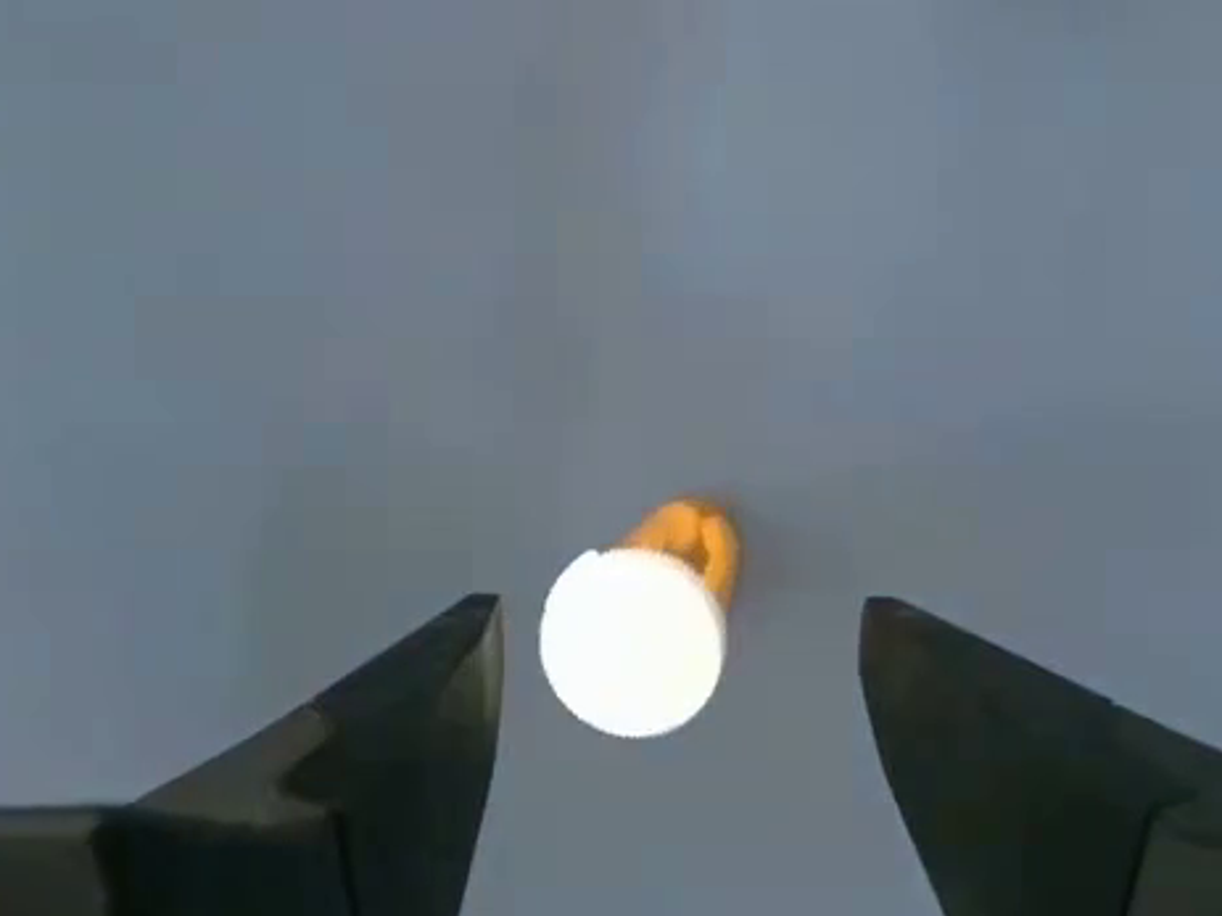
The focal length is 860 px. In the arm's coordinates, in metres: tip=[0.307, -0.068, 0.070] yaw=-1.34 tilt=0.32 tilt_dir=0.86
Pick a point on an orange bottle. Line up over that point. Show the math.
Orange bottle: at (640, 629)
Spot straight below the gripper: (689, 624)
Error right in the picture ≈ -0.006 m
Error up in the picture ≈ -0.001 m
Picture right, in the arm's axes = (cos(yaw), sin(yaw)) = (cos(-1.34), sin(-1.34)) = (0.229, -0.973)
Picture up, in the arm's axes = (-sin(yaw), cos(yaw)) = (0.973, 0.229)
Move = error right × picture right + error up × picture up = -0.006 × (0.229, -0.973) + (-0.001) × (0.973, 0.229) = (-0.002, 0.006) m
Target = tip + move = (0.307, -0.068) + (-0.002, 0.006) = (0.305, -0.062) m
Length of the move = √((-0.002)² + 0.006²) = 0.006 m
Lined up to begin with (within 0.02 m)? 0.006 < 0.02, so yes
